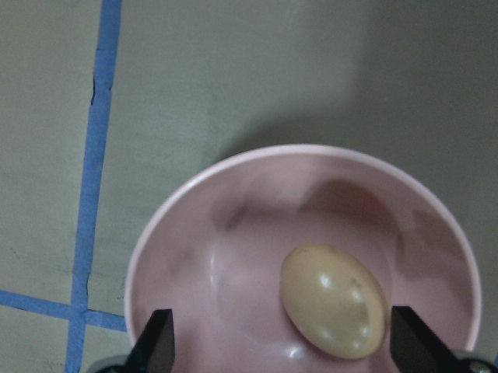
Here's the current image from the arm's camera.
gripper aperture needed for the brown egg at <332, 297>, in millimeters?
57mm

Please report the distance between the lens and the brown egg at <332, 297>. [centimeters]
15.8cm

